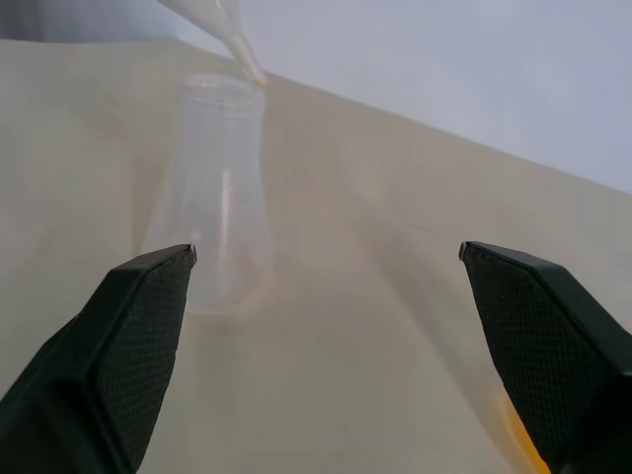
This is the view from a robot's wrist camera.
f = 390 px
Query: Point (556, 363) — depth?
[A] 65 millimeters [B] 107 millimeters
Result: A
Query: Point (476, 245) — depth?
[A] 96 millimeters [B] 161 millimeters
Result: A
Query: Point (496, 290) — depth?
[A] 85 millimeters [B] 42 millimeters
Result: A
Query: Point (166, 356) — depth?
[A] 48 millimeters [B] 81 millimeters
Result: B
Query: Point (492, 270) — depth?
[A] 286 millimeters [B] 87 millimeters [C] 158 millimeters [D] 48 millimeters
Result: B
Query: Point (489, 296) — depth?
[A] 282 millimeters [B] 191 millimeters [C] 130 millimeters [D] 88 millimeters
Result: D
